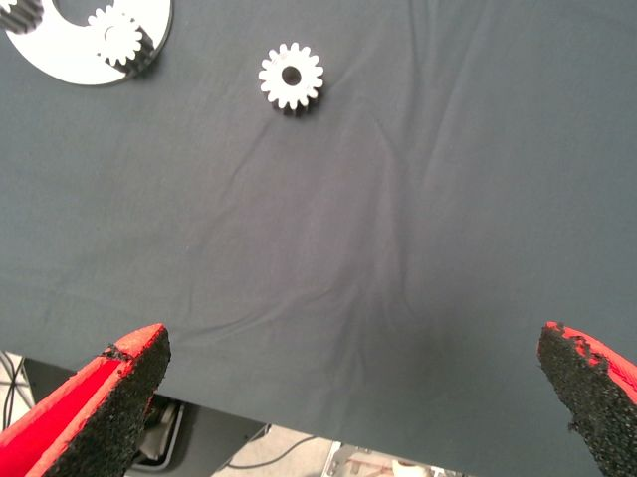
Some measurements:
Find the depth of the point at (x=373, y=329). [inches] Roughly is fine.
14 in

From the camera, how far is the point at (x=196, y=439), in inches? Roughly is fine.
37 in

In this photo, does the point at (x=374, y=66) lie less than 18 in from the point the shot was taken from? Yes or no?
Yes

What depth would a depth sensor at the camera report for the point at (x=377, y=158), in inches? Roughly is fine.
14 in

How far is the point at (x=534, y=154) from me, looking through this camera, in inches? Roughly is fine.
14 in

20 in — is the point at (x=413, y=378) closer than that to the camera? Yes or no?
Yes

